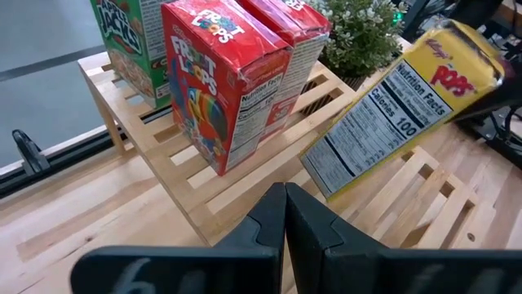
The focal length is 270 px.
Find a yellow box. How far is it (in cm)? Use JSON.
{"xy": [446, 72], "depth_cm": 13.9}
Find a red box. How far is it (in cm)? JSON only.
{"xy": [227, 54], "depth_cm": 13.9}
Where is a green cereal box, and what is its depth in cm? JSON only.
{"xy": [127, 17], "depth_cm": 18.7}
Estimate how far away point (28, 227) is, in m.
0.323
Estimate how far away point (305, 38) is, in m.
0.165
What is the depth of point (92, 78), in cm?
26.3
